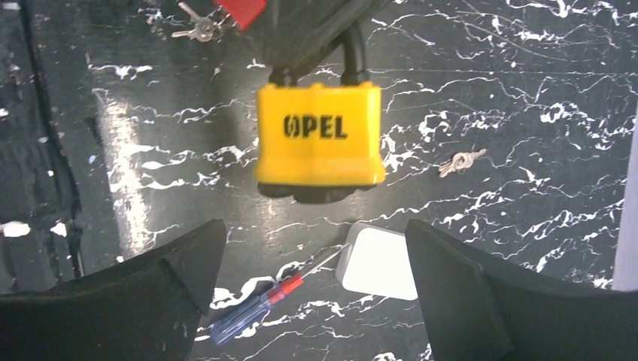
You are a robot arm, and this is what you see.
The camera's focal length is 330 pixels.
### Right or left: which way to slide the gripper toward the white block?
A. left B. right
B

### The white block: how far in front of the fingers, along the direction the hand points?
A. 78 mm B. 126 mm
A

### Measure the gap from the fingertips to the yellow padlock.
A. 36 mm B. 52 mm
B

